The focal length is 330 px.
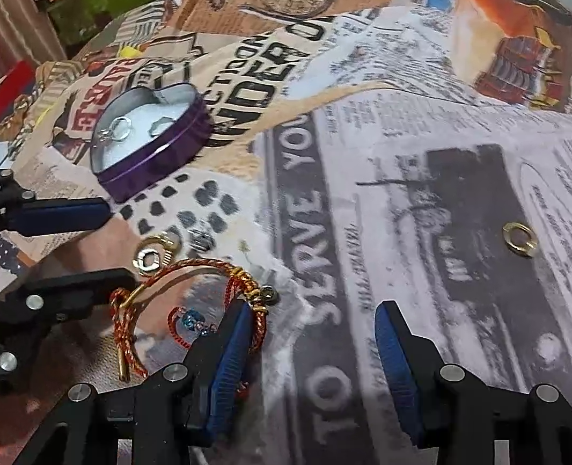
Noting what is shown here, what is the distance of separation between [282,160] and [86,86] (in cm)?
30.9

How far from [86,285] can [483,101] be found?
0.284m

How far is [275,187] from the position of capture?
16.0 cm

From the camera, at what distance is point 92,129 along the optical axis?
0.970 ft

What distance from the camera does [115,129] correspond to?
0.804 ft

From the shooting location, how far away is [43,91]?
2.313ft

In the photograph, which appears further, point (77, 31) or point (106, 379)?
point (77, 31)

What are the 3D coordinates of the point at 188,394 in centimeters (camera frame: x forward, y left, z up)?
(7.4, 2.5, -4.1)

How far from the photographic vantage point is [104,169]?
21.1 cm

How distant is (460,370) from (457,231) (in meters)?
0.093

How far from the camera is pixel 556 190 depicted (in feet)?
0.499

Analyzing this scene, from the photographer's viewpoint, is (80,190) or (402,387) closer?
(402,387)

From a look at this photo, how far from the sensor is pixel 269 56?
0.916ft

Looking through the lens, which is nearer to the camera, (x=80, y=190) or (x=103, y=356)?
(x=103, y=356)

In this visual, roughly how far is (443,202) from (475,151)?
45mm

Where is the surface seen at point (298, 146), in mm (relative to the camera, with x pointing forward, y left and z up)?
(170, -6, 45)

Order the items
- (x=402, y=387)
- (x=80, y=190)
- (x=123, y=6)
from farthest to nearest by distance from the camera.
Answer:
(x=123, y=6)
(x=80, y=190)
(x=402, y=387)

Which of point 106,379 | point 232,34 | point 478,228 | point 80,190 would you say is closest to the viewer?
point 106,379

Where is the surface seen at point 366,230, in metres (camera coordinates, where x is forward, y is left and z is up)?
(0.148, -0.037, 0.001)

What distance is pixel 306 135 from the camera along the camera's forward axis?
0.566ft

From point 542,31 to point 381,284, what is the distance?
0.487 meters

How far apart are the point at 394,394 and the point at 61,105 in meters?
0.438

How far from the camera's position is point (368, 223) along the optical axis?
0.150 m
